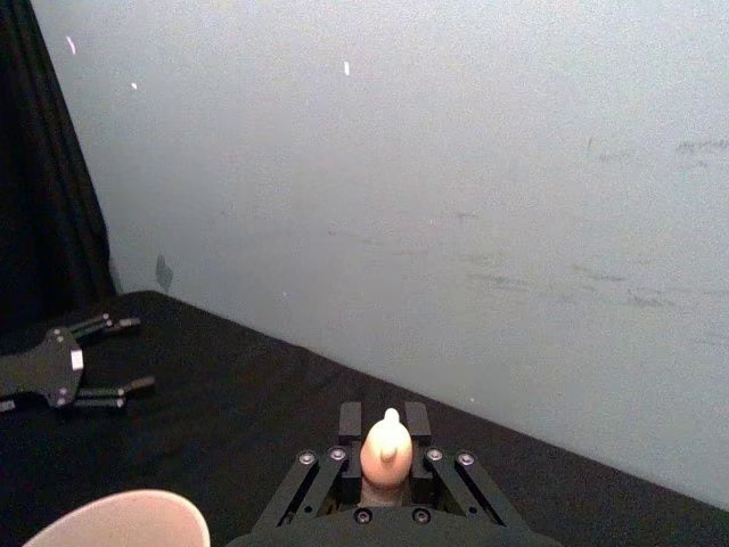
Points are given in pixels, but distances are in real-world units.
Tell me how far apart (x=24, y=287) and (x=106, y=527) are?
2.546 feet

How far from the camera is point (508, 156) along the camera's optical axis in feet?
1.248

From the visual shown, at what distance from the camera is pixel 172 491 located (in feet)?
1.343

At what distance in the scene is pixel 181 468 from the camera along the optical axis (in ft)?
1.431

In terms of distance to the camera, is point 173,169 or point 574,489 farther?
point 173,169

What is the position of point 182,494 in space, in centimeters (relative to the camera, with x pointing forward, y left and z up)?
(40.5, 16.3, -20.1)

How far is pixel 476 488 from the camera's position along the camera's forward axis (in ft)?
0.398

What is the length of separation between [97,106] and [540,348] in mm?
826

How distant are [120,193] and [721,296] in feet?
2.973

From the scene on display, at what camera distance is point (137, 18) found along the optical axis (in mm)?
636

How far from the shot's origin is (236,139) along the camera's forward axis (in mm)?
592

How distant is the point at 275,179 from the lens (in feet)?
1.869

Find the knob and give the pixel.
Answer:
(386, 448)

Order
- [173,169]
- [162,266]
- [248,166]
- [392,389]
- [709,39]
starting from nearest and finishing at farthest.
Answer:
[709,39] → [392,389] → [248,166] → [173,169] → [162,266]

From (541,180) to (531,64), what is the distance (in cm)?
9.1

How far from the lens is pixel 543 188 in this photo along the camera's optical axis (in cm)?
37.1

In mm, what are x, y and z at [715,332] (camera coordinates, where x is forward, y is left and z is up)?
(328, -261, -43)

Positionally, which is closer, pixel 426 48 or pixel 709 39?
pixel 709 39

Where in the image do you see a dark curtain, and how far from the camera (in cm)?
[46, 171], 84.7 cm
